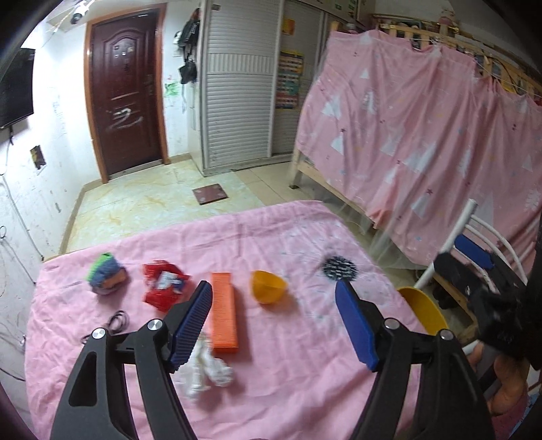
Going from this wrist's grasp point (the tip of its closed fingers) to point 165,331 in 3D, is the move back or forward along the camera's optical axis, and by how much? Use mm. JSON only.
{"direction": "back", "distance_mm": 61}

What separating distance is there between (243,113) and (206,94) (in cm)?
42.2

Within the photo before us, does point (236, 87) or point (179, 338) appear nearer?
point (179, 338)

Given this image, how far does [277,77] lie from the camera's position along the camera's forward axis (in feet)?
5.56

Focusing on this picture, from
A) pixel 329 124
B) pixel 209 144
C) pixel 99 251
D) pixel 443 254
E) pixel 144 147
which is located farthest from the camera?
pixel 144 147

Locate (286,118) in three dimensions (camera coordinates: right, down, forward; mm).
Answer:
(157, -1256, 2079)

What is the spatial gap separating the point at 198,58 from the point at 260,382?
1.99 meters

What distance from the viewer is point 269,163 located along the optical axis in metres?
2.30

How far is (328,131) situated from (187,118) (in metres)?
1.50

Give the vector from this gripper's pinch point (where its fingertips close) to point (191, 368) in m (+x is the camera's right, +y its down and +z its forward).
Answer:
(-0.070, 0.085, 0.012)

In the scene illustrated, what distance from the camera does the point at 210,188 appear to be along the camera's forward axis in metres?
1.83

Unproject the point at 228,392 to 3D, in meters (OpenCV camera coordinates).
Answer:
(-0.042, 0.155, 0.151)

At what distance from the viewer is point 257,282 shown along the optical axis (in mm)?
219

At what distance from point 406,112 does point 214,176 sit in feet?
5.83

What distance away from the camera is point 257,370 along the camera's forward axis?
0.17 meters

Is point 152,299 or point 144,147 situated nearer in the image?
point 152,299

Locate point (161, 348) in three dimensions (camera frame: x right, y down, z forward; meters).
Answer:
(-0.042, 0.045, 0.061)

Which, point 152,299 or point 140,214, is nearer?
point 152,299

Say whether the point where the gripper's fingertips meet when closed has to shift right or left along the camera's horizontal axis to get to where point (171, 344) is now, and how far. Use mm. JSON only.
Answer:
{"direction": "left", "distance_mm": 39}

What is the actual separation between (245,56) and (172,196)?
57.44 inches

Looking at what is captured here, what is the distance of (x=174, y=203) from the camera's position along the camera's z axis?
162.1 centimetres

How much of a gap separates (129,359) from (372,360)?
0.09 meters

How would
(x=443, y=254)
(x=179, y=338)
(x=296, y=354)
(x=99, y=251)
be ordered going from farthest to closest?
1. (x=99, y=251)
2. (x=296, y=354)
3. (x=443, y=254)
4. (x=179, y=338)

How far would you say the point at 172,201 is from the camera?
1645 millimetres

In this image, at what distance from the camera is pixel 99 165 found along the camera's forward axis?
167.1 cm

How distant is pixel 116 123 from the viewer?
1.60m

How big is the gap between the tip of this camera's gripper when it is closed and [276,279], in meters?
0.12
